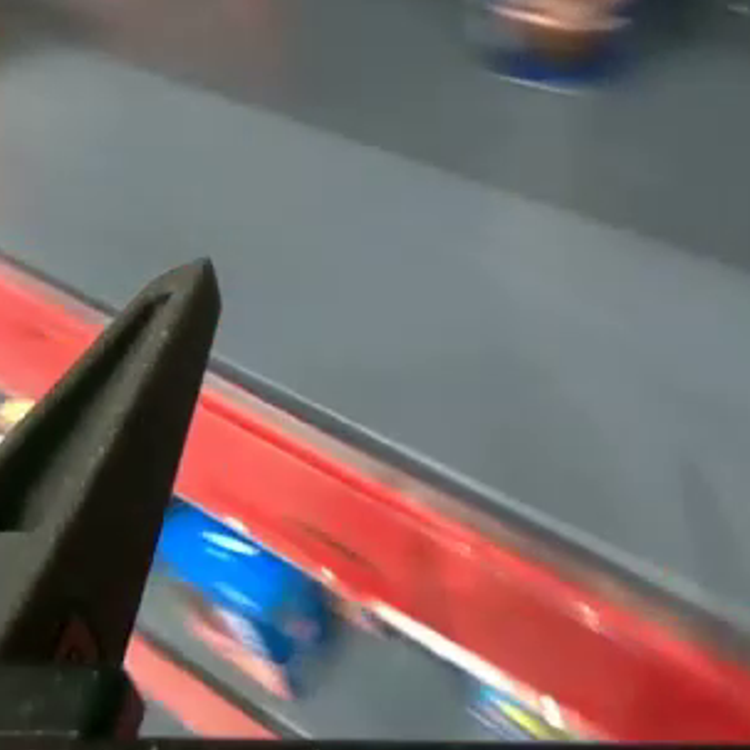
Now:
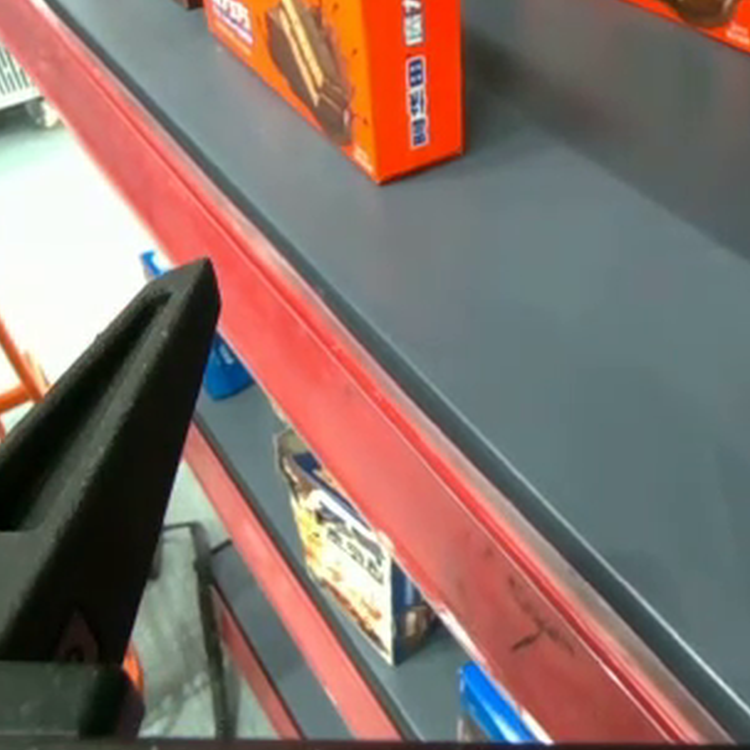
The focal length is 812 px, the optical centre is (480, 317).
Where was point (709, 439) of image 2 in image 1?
[165, 210]
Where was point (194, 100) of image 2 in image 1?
out of view
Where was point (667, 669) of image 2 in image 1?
hidden
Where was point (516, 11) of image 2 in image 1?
out of view
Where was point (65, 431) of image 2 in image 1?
on the gripper
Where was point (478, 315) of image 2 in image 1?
out of view
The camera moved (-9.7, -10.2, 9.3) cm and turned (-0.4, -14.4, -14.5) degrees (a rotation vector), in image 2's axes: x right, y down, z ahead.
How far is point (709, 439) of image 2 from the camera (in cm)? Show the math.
Match in image 1: (165, 210)
Lens distortion: small
With the camera's turn undone = (165, 210) rotated by (0.4, 14.4, 14.5) degrees = (416, 164)
Parallax in x = 416 - 709 = -293 px
Pixels from centre = 416 - 480 = -64 px
Depth = (focal length * move right - pixels from centre * move ahead) / parallax = (812 * (-9.7) - (-64) * 9.3) / (-293) = (-7876.4 - (-595.2)) / (-293) = -7281.2 / (-293) = 24.9 cm
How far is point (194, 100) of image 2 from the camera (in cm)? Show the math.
Match in image 1: out of view, so can't triangulate
Depth ≈ 38.6 cm
